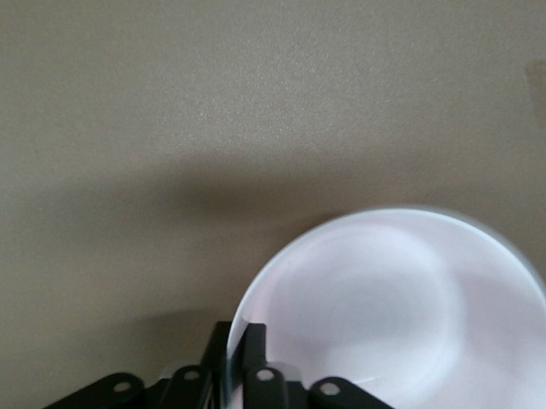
**please estimate depth for the bowl at (401, 325)
Use a full sentence.**
The camera is separated from the bowl at (401, 325) by 0.177 meters.

**please estimate depth for the spot at pixel (330, 7)
Use a full sentence.**
The camera is separated from the spot at pixel (330, 7) by 0.151 meters.

**please estimate depth for the spot at pixel (273, 59)
Use a full sentence.**
The camera is separated from the spot at pixel (273, 59) by 0.154 meters.

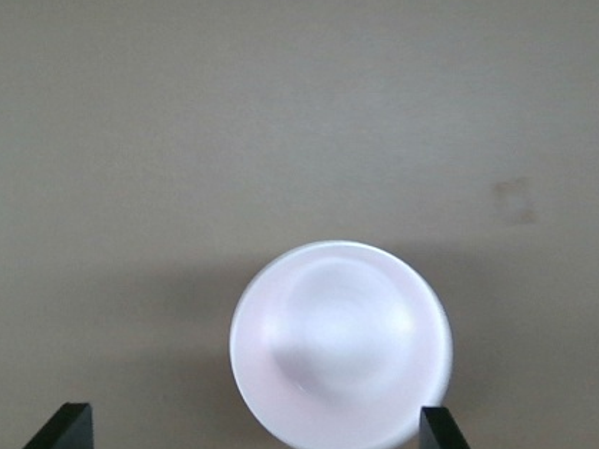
**please estimate depth for the spot at pixel (553, 272)
Use a full sentence.**
The camera is separated from the spot at pixel (553, 272) by 0.343 meters.

**please estimate depth for the pink bowl at (342, 346)
Use a full sentence.**
The camera is separated from the pink bowl at (342, 346) by 0.351 meters.

**please estimate depth for the spot at pixel (498, 20)
Use a full sentence.**
The camera is separated from the spot at pixel (498, 20) by 0.335 meters.

